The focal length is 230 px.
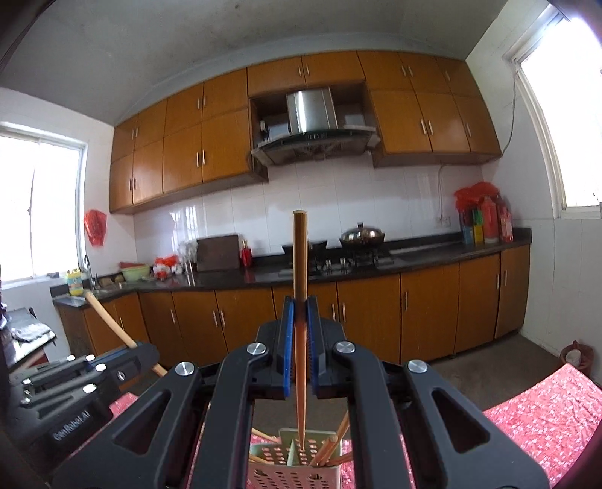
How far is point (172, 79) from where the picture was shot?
5.504 feet

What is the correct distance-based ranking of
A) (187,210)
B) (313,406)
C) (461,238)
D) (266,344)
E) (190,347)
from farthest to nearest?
(187,210) > (461,238) > (190,347) > (313,406) > (266,344)

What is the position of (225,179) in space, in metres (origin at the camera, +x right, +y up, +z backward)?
(-0.581, 0.497, -1.676)

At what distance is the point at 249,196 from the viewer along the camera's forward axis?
1992 millimetres

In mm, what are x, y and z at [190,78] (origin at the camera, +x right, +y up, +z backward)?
(-1085, 1625, -1654)

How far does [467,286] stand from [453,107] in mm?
1413

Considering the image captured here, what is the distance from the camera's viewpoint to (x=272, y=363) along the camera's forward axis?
0.243 feet

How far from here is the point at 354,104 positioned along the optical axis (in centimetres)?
181.5

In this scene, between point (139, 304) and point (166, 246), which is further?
point (166, 246)

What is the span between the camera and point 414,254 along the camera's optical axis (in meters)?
1.569

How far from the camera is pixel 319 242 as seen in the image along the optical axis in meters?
1.541

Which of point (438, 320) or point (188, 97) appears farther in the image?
point (188, 97)

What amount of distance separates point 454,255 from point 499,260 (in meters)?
0.387

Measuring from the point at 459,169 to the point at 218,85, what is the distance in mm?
2304

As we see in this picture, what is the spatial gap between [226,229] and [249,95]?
3.897 feet

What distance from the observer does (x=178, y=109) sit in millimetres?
1631

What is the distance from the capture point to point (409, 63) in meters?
1.359

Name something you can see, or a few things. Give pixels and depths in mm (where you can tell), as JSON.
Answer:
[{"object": "chopstick", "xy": [300, 271], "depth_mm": 111}, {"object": "holder", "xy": [297, 463]}]
